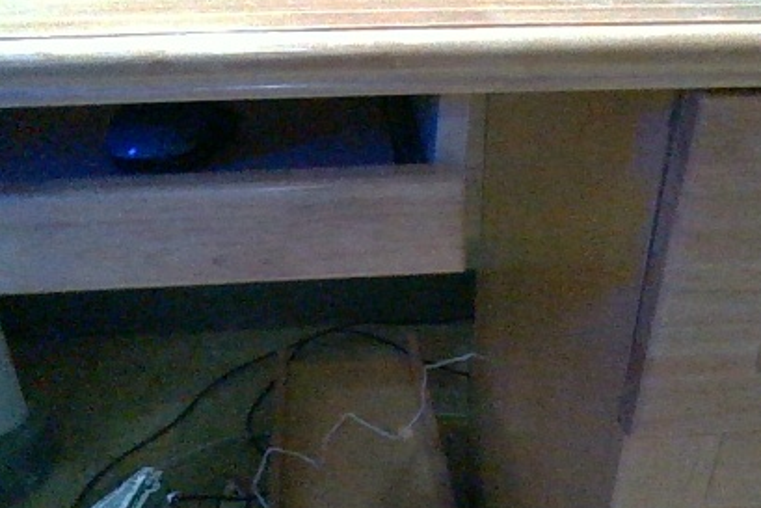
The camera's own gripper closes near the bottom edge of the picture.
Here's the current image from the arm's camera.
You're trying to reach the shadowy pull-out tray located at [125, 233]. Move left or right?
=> Easy: left.
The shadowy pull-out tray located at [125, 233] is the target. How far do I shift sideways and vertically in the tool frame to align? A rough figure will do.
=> Move the gripper 13 cm left and 6 cm down.
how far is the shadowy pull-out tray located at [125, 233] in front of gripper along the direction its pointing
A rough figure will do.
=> 23 cm ahead.
